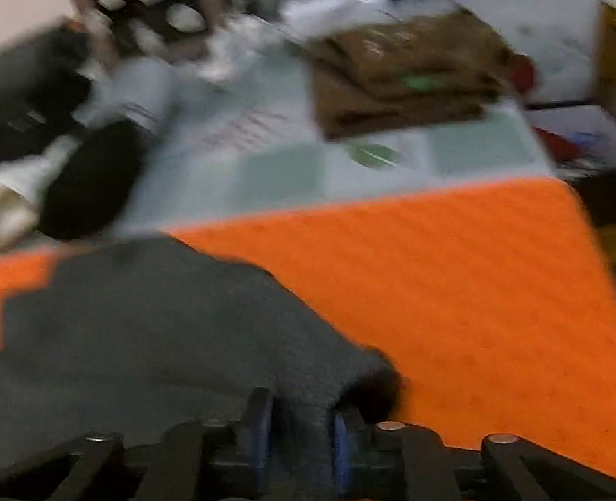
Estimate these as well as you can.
[request] Find the depth of the surface at <279, 177>. Use inches.
[reply] 19.9 inches.
[request] Depth estimate for the surface at <378, 257>, please. Use inches.
[reply] 15.2 inches or so.
[request] Compute the norm of the vector from the surface at <535, 290> to the surface at <449, 278>. Use inches.
[reply] My estimate is 2.5 inches.
[request] From the camera's point of view, is the surface at <515, 402> or the surface at <606, 485> farther away?
[reply] I think the surface at <515, 402>.
[request] How far does the surface at <439, 131> lie from the point of view of this shot? Use inches.
[reply] Around 19.6 inches.
[request] Is the gap between the camera and the surface at <449, 278> smaller than 10 inches?
[reply] No.
[request] Find out if the surface at <535, 290> is farther than 7 inches from the camera
[reply] Yes.
[request] How far does the surface at <378, 257> sit from the surface at <515, 402>? Use inches.
[reply] I'd say 6.2 inches.
